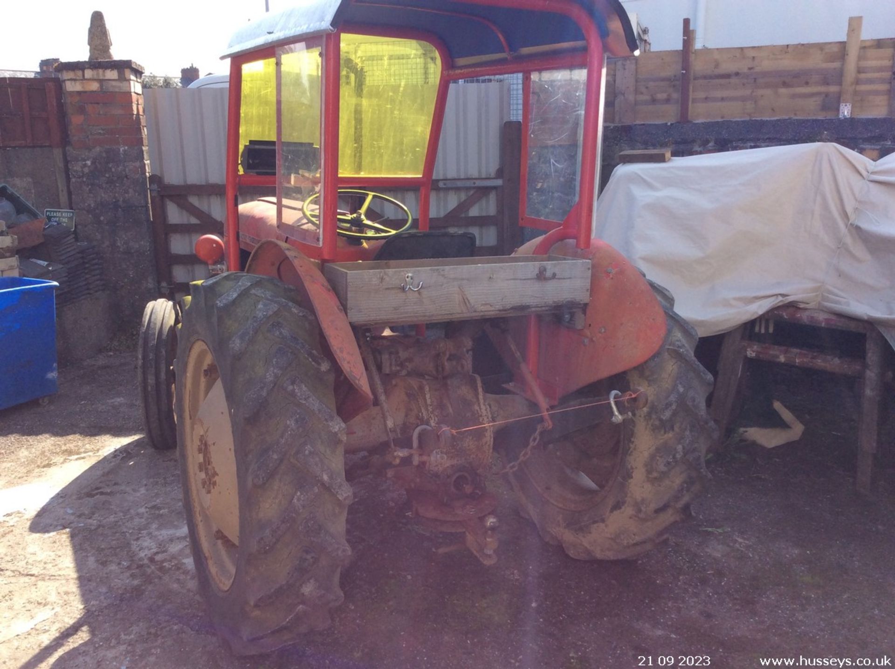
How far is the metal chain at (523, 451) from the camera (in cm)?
283.8
